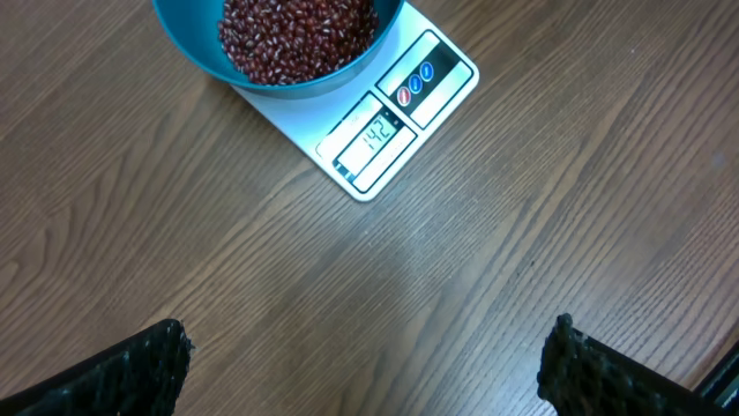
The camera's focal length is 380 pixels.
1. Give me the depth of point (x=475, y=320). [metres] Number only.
0.316
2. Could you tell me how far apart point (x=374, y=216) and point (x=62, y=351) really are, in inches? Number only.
11.4
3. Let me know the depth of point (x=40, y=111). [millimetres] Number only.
336
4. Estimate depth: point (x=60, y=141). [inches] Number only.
13.1
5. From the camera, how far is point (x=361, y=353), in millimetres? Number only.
315
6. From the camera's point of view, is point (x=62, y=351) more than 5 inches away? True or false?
true
